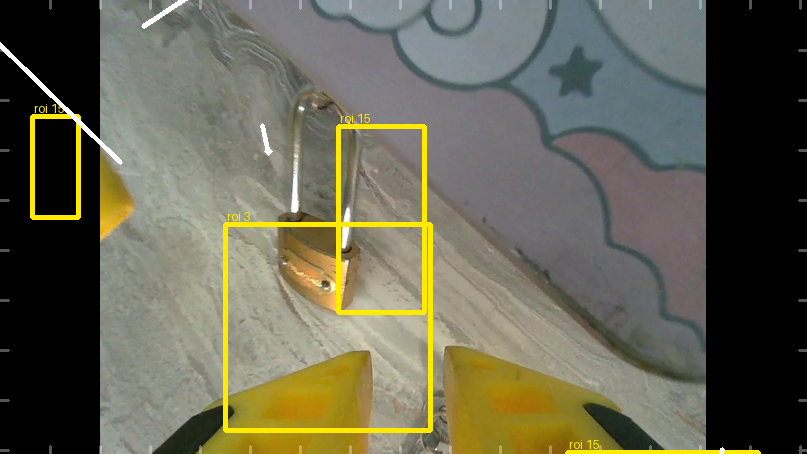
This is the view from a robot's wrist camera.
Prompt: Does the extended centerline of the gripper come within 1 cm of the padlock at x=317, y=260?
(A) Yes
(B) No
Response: (B)

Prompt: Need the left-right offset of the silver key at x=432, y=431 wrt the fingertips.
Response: 0.9 cm right

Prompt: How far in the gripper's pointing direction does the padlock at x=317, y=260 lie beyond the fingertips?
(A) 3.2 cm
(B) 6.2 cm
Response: (A)

